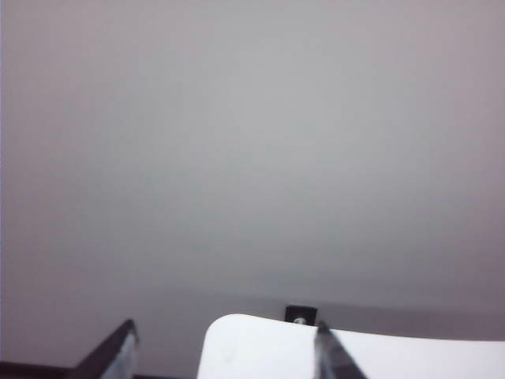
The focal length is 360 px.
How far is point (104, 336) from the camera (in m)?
1.099
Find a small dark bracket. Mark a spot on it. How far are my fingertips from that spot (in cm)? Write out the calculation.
Where the fingertips would meet: at (224, 334), depth ≈ 9.5 cm
Small dark bracket: at (301, 314), depth ≈ 101.7 cm
Ahead = object depth - fingertip depth = 101.7 - 9.5 = 92.2 cm
Right of the fingertips ≈ 13.0 cm
Down from the fingertips ≈ 31.4 cm
Total distance = √(ahead² + right² + down²) = √(92.2² + 13.0² + 31.4²) = 98.3 cm
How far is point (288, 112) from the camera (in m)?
0.767
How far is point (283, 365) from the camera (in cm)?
50.9
